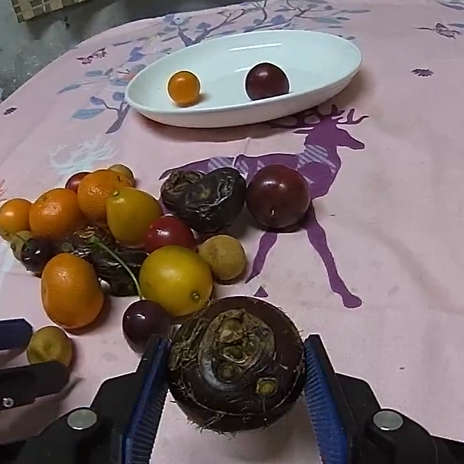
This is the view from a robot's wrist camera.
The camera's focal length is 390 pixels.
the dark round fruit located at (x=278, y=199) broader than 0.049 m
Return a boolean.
false
